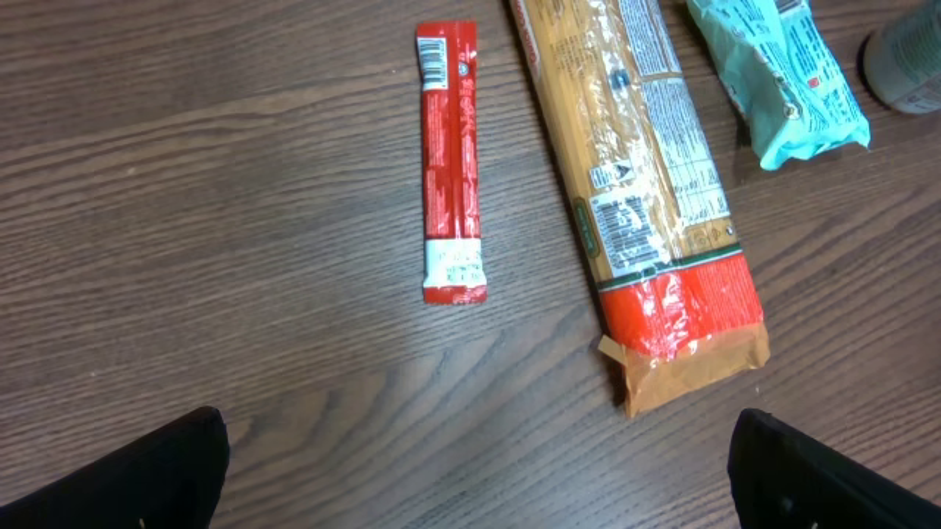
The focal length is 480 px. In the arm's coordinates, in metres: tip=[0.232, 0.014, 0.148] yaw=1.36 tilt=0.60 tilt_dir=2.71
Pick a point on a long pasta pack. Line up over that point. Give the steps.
Long pasta pack: at (681, 306)
Spot straight below the gripper: (425, 367)
Error right in the image ≈ 0.129 m
Error up in the image ≈ 0.034 m
Image right, in the arm's axes = (cos(yaw), sin(yaw)) = (cos(1.36), sin(1.36)) = (0.209, 0.978)
Image up, in the arm's axes = (-sin(yaw), cos(yaw)) = (-0.978, 0.209)
Move = error right × image right + error up × image up = 0.129 × (0.209, 0.978) + 0.034 × (-0.978, 0.209) = (-0.006, 0.133) m
Target = tip + move = (0.232, 0.014) + (-0.006, 0.133) = (0.226, 0.147) m
Distance to move = √((-0.006)² + 0.133²) = 0.133 m
Already lined up (within 0.02 m)? 0.133 ≥ 0.02, so no
